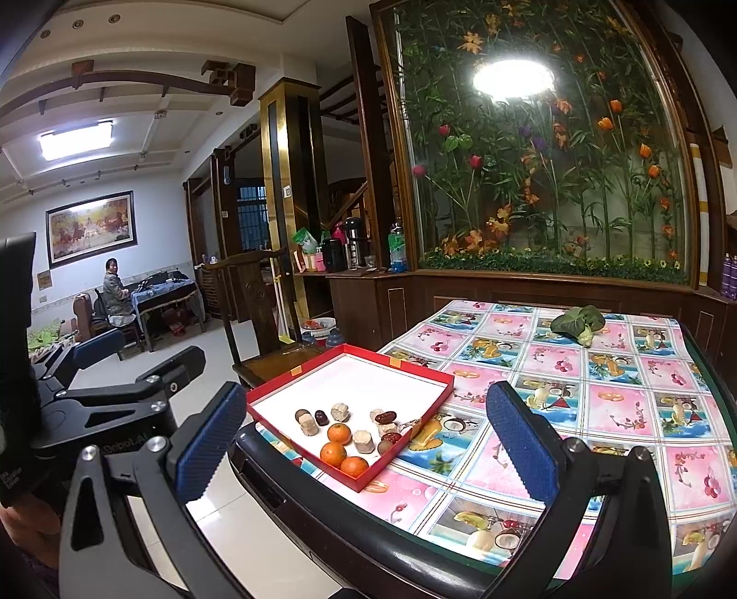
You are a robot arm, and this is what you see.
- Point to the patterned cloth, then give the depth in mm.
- (599, 401), 328 mm
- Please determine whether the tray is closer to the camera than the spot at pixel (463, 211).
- yes
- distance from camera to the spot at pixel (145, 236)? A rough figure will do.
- 3739 mm
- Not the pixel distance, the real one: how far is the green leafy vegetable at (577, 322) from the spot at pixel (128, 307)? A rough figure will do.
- 4238 mm
